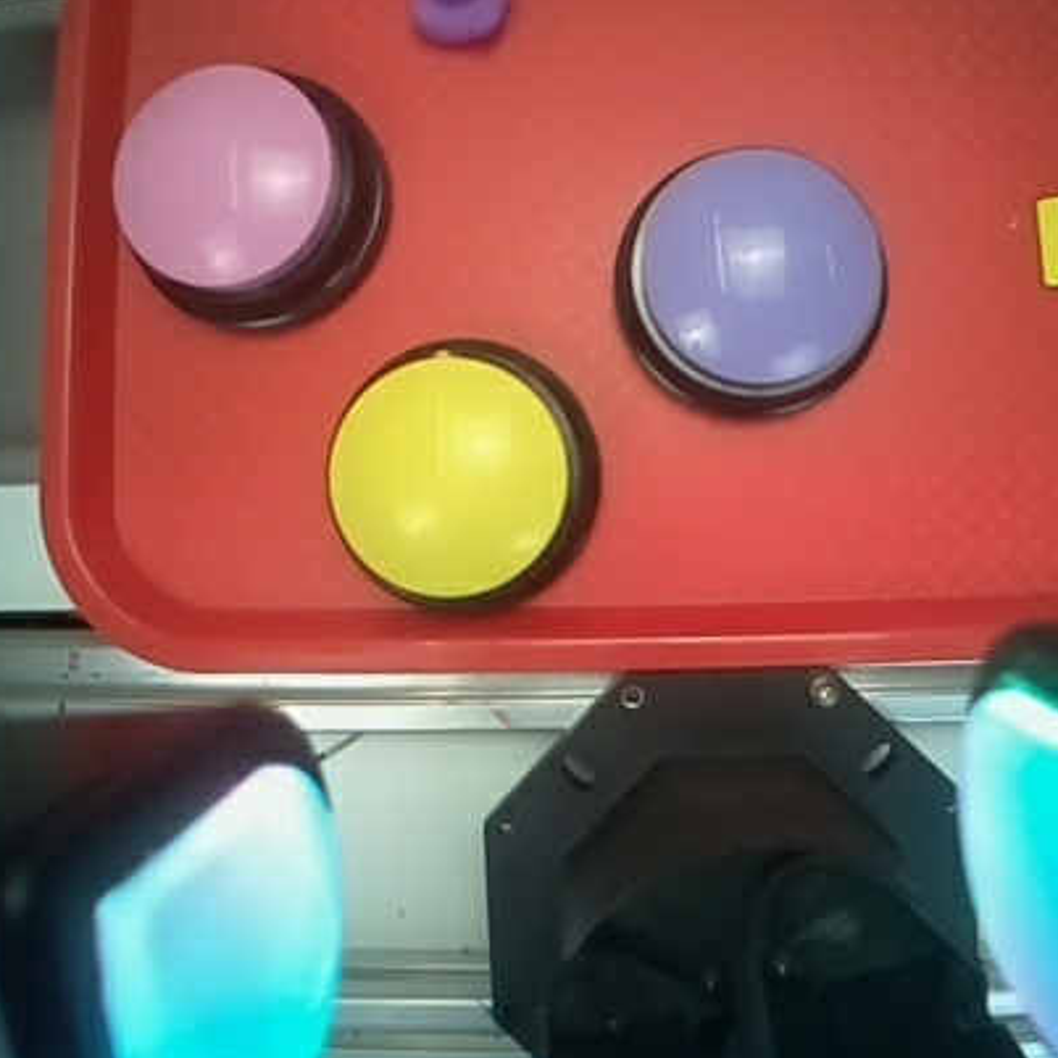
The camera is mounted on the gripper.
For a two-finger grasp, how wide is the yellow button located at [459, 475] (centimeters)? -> 7.1 centimeters
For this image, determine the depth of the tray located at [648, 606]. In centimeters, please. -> 28.5 centimeters
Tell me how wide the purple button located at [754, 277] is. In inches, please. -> 3.1 inches
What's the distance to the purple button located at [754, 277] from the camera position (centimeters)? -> 26.0 centimeters
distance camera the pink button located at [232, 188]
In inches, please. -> 10.1 inches
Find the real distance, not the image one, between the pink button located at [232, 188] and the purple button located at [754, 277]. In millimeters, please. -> 160 millimeters
